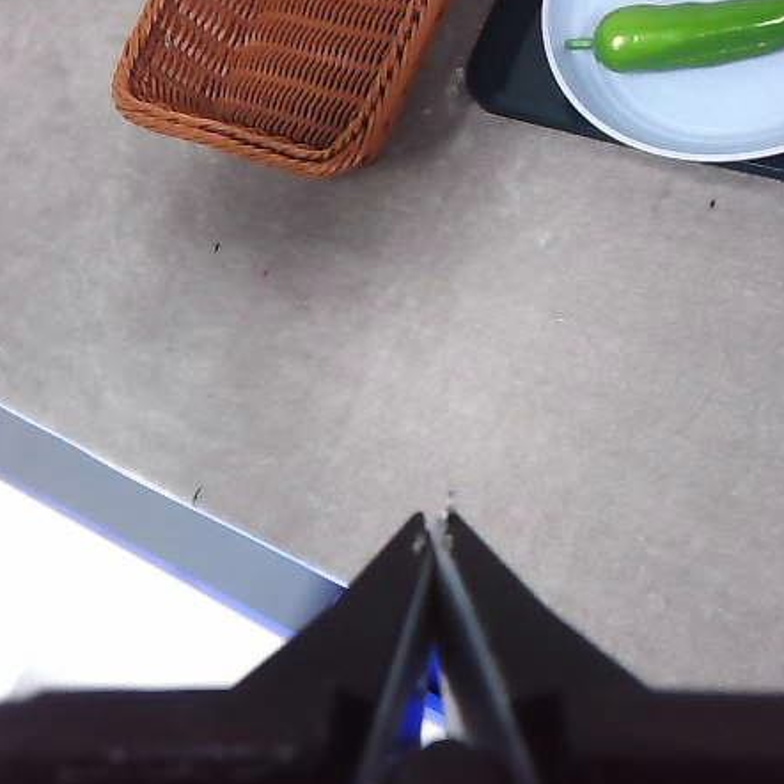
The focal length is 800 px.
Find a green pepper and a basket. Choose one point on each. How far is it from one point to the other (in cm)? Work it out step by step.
Green pepper: at (646, 36), depth ≈ 40.4 cm
Basket: at (281, 61), depth ≈ 51.8 cm
Offset in the image plane ≈ 20.8 cm
Depth offset = 51.8 - 40.4 = 11.4 cm
Total distance = √(offset in the image plane² + depth offset²) = √(20.8² + 11.4²) = 23.7 cm
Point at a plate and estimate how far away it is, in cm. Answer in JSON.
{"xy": [768, 105], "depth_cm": 40.4}
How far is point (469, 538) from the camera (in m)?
0.117
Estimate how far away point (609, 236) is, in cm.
42.3
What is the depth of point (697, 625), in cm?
36.4
